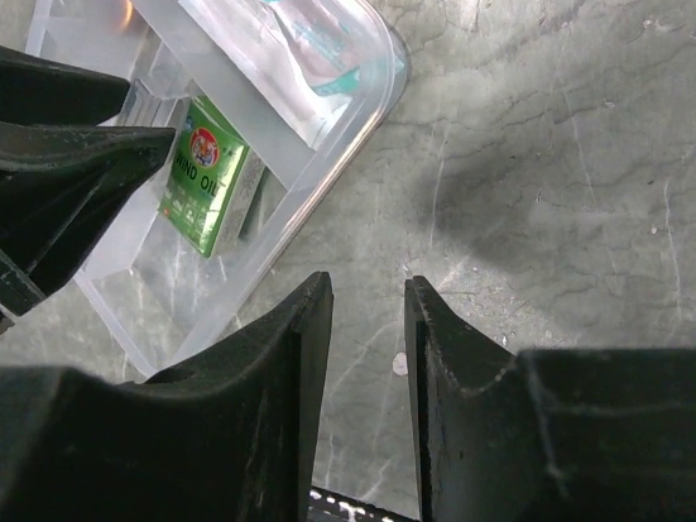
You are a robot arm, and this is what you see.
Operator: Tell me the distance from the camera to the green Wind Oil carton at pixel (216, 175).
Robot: 18.7 centimeters
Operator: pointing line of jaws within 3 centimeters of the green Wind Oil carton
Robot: nope
